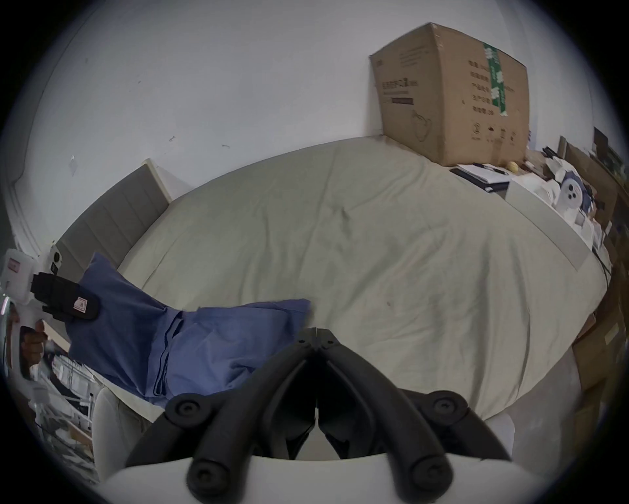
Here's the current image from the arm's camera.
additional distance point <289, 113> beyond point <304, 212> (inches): 16
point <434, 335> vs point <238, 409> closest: point <238, 409>
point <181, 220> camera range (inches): 25
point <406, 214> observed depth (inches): 13
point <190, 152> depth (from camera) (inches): 36
